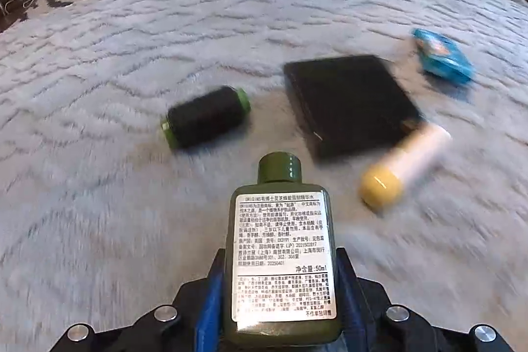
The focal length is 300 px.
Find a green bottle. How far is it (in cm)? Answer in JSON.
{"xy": [281, 277], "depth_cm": 9.7}
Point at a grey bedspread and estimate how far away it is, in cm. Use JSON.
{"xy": [44, 207], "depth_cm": 13.8}
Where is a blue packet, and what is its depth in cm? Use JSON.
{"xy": [441, 57], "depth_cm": 20.7}
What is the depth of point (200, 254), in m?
0.131
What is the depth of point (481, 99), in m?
0.209
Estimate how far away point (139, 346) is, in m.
0.062
